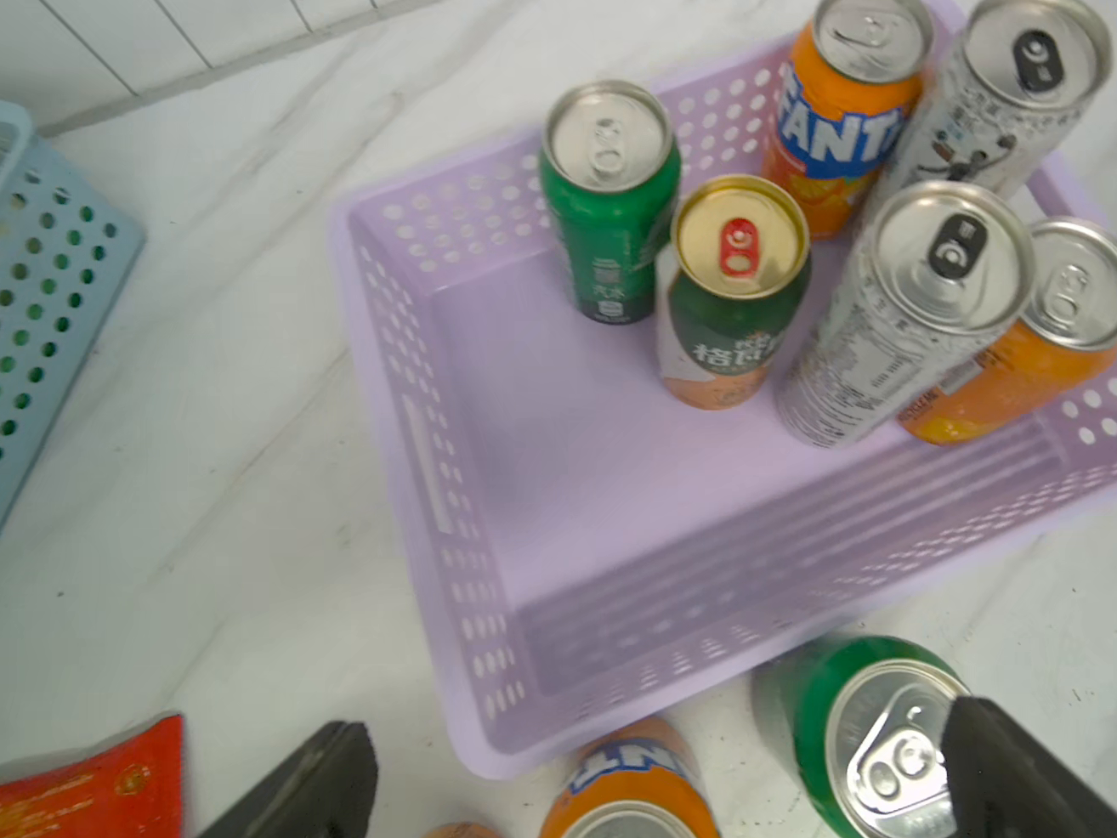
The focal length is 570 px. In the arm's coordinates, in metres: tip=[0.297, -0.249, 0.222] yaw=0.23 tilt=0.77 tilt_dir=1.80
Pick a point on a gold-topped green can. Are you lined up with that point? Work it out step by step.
Gold-topped green can: at (739, 293)
Where the gripper would land if lowered straight down: (624, 650)
Error right in the picture: about 0.044 m
Error up in the picture: about 0.127 m
Picture right, in the arm's axes = (cos(yaw), sin(yaw)) = (cos(0.23), sin(0.23)) = (0.974, 0.228)
Picture up, in the arm's axes = (-sin(yaw), cos(yaw)) = (-0.228, 0.974)
Move = error right * picture right + error up * picture up = 0.044 * (0.974, 0.228) + 0.127 * (-0.228, 0.974) = (0.014, 0.134) m
Target = tip + move = (0.297, -0.249) + (0.014, 0.134) = (0.311, -0.115) m
Distance to move = sqrt(0.014^2 + 0.134^2) = 0.135 m
Lined up (within 0.02 m)? 0.135 >= 0.02, so no
